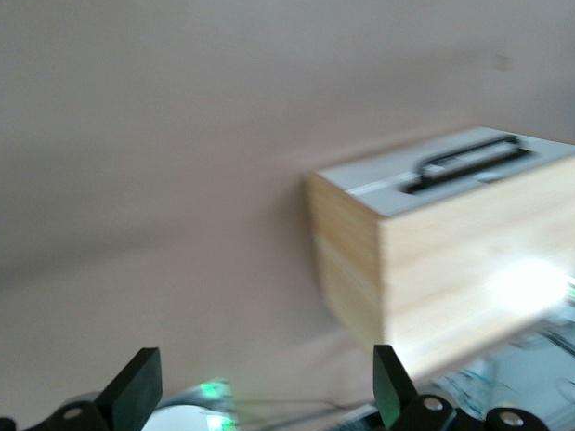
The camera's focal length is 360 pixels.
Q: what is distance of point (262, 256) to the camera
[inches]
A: 22.9 inches
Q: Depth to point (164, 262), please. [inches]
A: 20.8 inches
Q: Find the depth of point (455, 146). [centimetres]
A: 54.6 centimetres
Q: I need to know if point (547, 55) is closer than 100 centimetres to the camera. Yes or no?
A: yes
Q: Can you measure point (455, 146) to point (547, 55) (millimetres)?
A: 284 millimetres
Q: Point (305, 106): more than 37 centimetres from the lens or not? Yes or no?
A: yes
